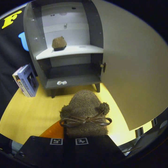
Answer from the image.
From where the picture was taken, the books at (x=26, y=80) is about 39.6 centimeters away.
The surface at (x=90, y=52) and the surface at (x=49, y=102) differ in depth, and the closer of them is the surface at (x=90, y=52).
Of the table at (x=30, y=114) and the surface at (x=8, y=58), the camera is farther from the surface at (x=8, y=58).
